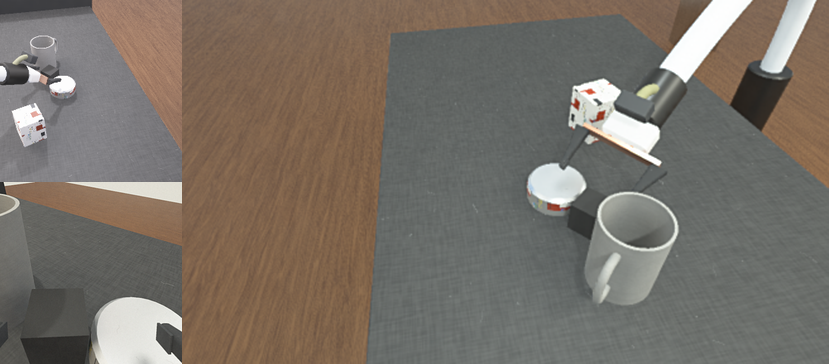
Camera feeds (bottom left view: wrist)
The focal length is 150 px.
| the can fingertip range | 4.4 centimeters. |
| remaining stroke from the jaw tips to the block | 0.6 centimeters. |
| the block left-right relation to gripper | Left. |
